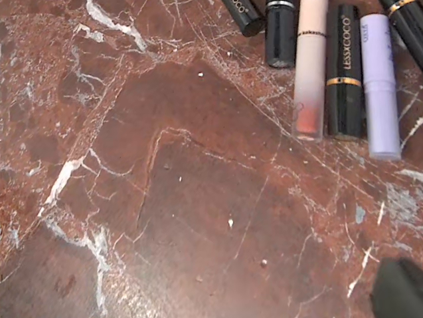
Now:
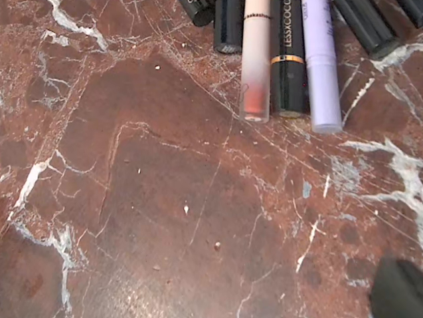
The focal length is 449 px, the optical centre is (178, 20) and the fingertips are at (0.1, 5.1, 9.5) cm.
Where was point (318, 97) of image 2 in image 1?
[376, 124]
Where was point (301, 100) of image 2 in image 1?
[358, 125]
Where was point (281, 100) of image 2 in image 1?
[339, 123]
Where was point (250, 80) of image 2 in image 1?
[304, 99]
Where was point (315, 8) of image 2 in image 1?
[376, 32]
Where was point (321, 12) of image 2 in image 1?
[382, 36]
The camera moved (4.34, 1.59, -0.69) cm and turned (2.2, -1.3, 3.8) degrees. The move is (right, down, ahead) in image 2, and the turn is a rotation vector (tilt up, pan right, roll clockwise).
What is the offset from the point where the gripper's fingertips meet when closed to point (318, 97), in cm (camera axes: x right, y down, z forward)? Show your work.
In image 1: (376, 124)
Lens distortion: small
Corrected for the turn = (376, 124) rotated by (-2.2, 1.3, -3.8) degrees = (397, 130)
Shift in x = 397 - 318 = 79 px
Pixels from centre = 397 - 178 = 219 px
Depth = (focal length * move right - pixels from centre * move ahead) / shift = (449 * 4.34 - 219 * (-0.69)) / 79 = (1948.66 - (-151.11)) / 79 = 2099.77 / 79 = 26.6 cm
Right of the camera: about 8.3 cm
Down from the camera: about 4.3 cm
Offset = (right, down, depth) - fingertips = (8.3, 4.3, 26.6) - (0.1, 5.1, 9.5) = (8.2, -0.8, 17.1) cm
Would closing now pinch that exact spot? no
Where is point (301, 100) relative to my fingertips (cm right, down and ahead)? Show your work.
In image 1: (358, 125)
Lens distortion: small
Corrected for the turn = (358, 125) rotated by (-2.2, 1.3, -3.8) degrees = (379, 132)
Shift in x = 379 - 301 = 78 px
Pixels from centre = 379 - 178 = 201 px
Depth = (focal length * move right - pixels from centre * move ahead) / shift = (449 * 4.34 - 201 * (-0.69)) / 78 = (1948.66 - (-138.69)) / 78 = 2087.35 / 78 = 26.8 cm
Right of the camera: about 7.4 cm
Down from the camera: about 4.5 cm
Offset = (right, down, depth) - fingertips = (7.4, 4.5, 26.8) - (0.1, 5.1, 9.5) = (7.3, -0.6, 17.3) cm
Would closing now pinch that exact spot? no
